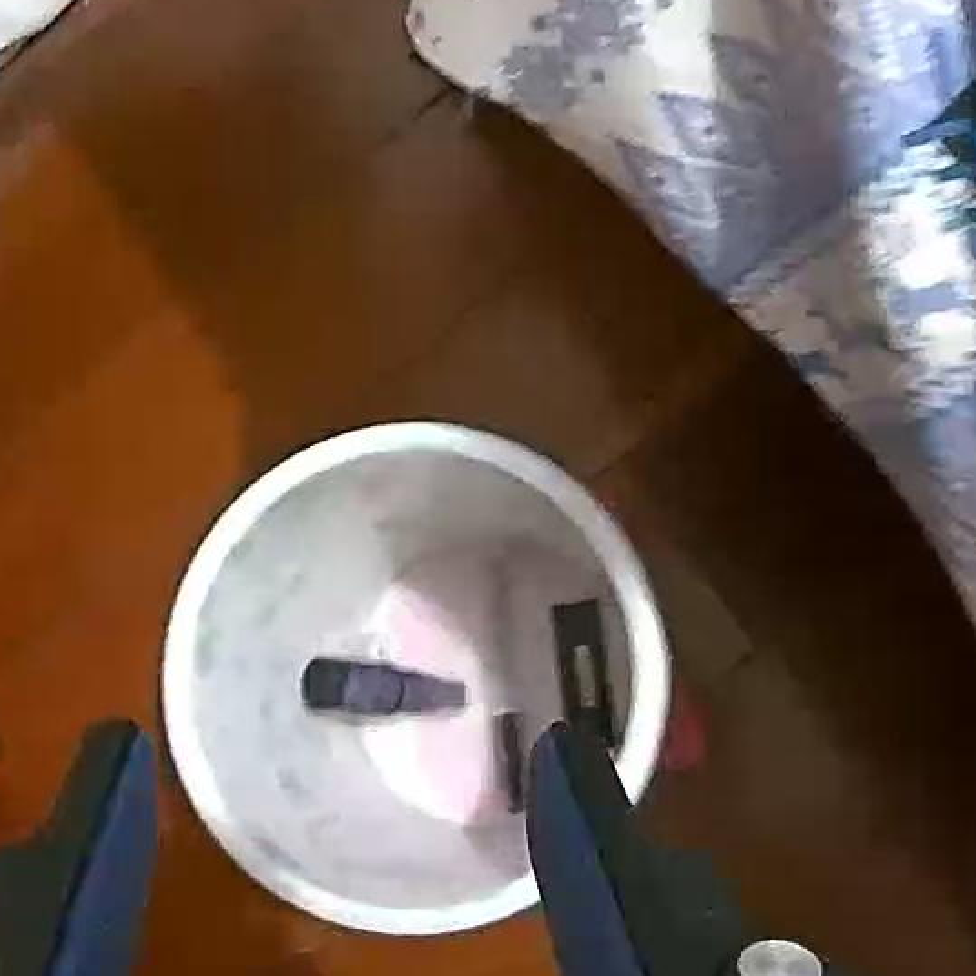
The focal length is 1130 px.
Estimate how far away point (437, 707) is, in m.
0.560
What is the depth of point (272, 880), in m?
0.396
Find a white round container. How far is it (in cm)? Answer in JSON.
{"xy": [408, 545], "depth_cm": 54.7}
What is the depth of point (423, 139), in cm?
65.0
